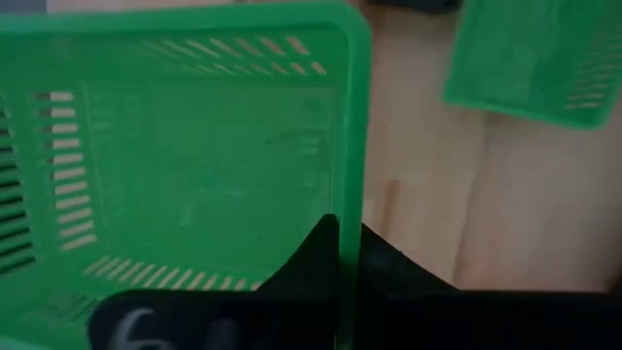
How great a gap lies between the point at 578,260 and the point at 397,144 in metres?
0.197

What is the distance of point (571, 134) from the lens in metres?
0.273

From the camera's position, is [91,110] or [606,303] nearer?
[606,303]

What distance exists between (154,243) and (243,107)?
12.3 cm

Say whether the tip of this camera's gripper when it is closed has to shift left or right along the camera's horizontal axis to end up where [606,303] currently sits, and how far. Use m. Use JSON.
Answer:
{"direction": "right", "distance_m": 0.023}

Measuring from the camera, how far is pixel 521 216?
29.6 cm

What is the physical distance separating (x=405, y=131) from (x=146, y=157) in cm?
23.6

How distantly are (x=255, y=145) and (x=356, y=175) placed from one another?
133 mm

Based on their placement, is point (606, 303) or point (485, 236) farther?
point (485, 236)

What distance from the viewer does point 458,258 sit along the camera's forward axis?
1.057ft

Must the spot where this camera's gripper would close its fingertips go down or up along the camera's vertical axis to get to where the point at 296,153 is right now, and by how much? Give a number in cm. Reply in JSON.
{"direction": "up", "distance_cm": 3.5}

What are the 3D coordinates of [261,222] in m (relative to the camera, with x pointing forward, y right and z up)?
(0.209, -0.034, -0.028)

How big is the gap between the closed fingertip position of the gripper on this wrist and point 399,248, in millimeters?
252

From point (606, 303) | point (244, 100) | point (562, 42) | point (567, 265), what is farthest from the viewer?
point (567, 265)

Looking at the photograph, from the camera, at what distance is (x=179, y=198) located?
0.219 meters

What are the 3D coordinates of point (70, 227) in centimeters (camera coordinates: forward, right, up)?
(21.4, -16.7, -3.4)

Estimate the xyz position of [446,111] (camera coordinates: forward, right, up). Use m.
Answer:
(0.304, 0.129, 0.066)

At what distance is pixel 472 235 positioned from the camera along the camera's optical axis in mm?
314

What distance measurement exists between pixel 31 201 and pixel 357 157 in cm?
22.0

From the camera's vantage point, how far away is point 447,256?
32.5 cm

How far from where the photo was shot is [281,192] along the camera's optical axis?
202 millimetres

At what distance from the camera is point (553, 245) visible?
0.292 m

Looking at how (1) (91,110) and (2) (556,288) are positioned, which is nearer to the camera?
(1) (91,110)

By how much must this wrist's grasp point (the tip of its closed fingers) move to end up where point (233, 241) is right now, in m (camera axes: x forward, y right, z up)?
(0.106, -0.065, -0.024)

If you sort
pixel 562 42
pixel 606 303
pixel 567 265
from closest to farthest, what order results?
1. pixel 606 303
2. pixel 562 42
3. pixel 567 265

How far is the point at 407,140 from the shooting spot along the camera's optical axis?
0.321 meters

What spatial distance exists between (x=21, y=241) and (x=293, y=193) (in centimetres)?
16.7
